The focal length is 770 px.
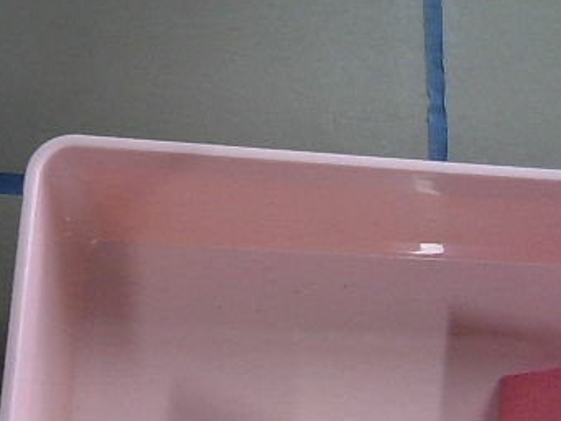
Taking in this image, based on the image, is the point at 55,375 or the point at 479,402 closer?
the point at 55,375

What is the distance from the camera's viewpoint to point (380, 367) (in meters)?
0.349

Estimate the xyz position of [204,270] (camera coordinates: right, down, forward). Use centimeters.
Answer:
(-3.5, 2.7, 34.7)

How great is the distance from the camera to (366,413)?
34.2 centimetres

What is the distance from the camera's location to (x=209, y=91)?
37.5 centimetres

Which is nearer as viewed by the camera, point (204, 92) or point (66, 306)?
point (66, 306)

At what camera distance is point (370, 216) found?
1.026 feet

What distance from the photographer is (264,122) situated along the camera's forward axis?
375 millimetres

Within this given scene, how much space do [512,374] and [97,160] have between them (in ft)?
0.715

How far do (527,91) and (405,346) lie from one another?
0.152 metres

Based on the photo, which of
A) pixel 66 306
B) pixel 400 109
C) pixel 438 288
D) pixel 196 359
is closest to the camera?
pixel 66 306

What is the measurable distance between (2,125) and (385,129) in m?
0.184

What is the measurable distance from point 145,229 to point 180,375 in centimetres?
6.6

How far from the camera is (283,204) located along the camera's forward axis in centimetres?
30.0

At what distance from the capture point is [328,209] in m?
0.304

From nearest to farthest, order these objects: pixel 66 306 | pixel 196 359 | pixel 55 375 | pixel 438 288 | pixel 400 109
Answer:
pixel 55 375 → pixel 66 306 → pixel 196 359 → pixel 438 288 → pixel 400 109

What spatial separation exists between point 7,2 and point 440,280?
0.812 feet

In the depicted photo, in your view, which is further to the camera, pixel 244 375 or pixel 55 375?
pixel 244 375

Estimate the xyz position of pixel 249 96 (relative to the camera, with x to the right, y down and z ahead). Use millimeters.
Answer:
(-15, -56, 378)

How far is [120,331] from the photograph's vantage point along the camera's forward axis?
1.092ft

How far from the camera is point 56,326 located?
0.285 metres

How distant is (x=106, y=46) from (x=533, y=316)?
243 mm

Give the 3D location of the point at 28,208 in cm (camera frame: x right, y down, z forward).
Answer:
(-8.1, -0.1, 24.3)
